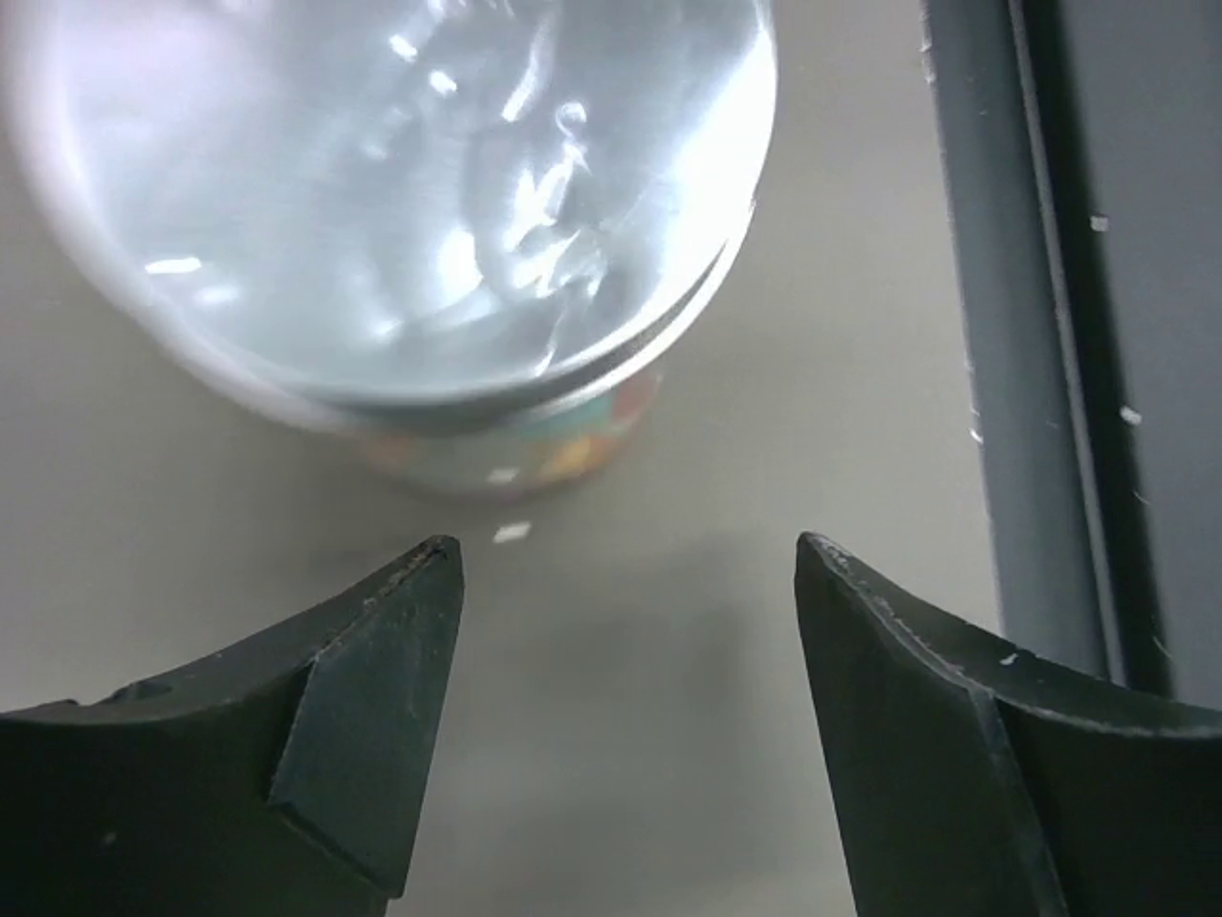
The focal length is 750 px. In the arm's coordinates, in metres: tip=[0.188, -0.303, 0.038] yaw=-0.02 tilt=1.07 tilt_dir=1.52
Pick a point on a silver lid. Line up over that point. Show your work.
Silver lid: pixel (371, 201)
Where the gripper would land: (621, 564)
Gap right in the picture ≈ -0.031 m
Gap up in the picture ≈ 0.034 m
Picture right, in the arm's axes = (cos(yaw), sin(yaw)) = (cos(-0.02), sin(-0.02)) = (1.000, -0.020)
Picture up, in the arm's axes = (-sin(yaw), cos(yaw)) = (0.020, 1.000)
Move = gap right * picture right + gap up * picture up = -0.031 * (1.000, -0.020) + 0.034 * (0.020, 1.000) = (-0.030, 0.035) m
New position = tip + move = (0.188, -0.303) + (-0.030, 0.035) = (0.158, -0.268) m
Distance to move = sqrt((-0.030)^2 + 0.035^2) = 0.046 m
Lined up already (within 0.02 m)? 0.046 >= 0.02, so no
